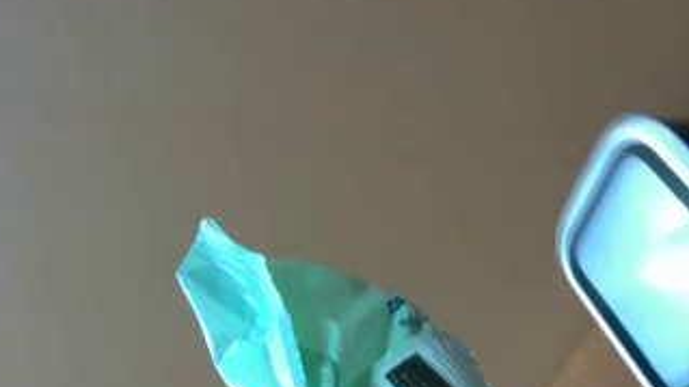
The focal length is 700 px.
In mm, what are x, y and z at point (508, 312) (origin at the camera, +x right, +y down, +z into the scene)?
(104, 75, 432)

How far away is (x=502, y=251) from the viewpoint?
15.19 inches

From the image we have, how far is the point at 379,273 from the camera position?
39.6cm

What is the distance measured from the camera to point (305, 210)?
13.98 inches

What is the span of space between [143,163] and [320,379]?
0.844 feet

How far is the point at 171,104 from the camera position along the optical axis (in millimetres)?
300

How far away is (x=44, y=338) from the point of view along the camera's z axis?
1.402ft

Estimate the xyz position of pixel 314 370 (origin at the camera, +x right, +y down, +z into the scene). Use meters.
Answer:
(-0.004, 0.022, 0.087)

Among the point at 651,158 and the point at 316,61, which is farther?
the point at 316,61

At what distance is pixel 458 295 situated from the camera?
41.6 centimetres

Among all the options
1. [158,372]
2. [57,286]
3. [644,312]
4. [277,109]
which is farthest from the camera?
[158,372]

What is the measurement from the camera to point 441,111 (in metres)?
0.31

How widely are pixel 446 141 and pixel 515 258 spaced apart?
0.10 metres

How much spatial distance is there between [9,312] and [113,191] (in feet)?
0.40

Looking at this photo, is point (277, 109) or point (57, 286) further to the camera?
point (57, 286)

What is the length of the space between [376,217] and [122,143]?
4.97 inches

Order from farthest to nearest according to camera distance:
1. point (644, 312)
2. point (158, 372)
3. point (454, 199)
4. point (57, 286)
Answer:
point (158, 372)
point (57, 286)
point (454, 199)
point (644, 312)

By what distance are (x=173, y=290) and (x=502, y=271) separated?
186 millimetres

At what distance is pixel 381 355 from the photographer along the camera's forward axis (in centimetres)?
8.9

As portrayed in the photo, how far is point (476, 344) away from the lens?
0.46m

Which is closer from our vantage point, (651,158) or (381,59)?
(651,158)

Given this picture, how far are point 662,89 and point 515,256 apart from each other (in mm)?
128

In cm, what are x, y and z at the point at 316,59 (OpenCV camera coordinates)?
(-1.1, -5.4, 28.6)
